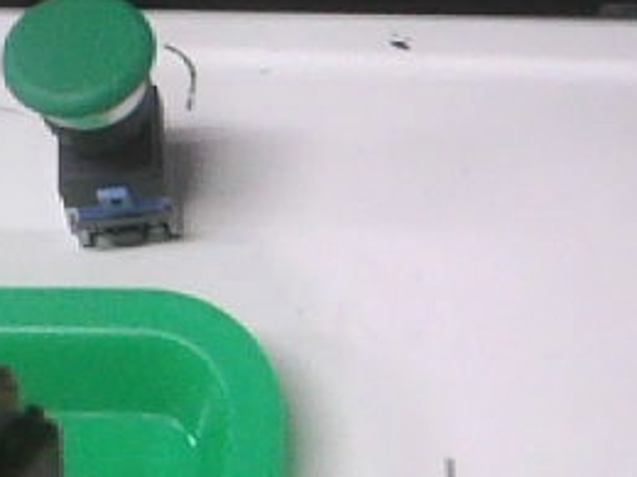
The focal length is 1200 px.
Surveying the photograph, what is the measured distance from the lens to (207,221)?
36.0 cm

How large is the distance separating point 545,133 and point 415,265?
0.062 metres

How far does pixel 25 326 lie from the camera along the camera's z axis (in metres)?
0.309

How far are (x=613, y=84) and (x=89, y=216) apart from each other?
6.67 inches

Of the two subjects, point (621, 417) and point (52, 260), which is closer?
point (621, 417)

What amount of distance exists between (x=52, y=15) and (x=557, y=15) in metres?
0.179

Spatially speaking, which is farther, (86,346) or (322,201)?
(322,201)

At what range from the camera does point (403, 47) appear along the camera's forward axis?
15.37 inches

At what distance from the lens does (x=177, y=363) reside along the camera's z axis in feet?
1.022

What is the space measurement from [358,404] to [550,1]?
159mm

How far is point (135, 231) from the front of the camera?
0.348 m

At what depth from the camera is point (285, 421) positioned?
30.0 cm

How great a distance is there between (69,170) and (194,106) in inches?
2.62

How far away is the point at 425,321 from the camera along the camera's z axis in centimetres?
34.3

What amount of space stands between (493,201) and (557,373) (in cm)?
5.6

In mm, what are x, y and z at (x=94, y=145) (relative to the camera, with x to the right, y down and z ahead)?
(-58, -24, 315)

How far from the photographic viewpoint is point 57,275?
352mm

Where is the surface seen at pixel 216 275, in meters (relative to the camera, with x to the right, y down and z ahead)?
(-0.029, 0.010, 0.350)

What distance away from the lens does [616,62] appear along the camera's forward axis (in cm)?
38.6

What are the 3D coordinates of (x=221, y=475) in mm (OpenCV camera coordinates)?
(-23, 56, 297)
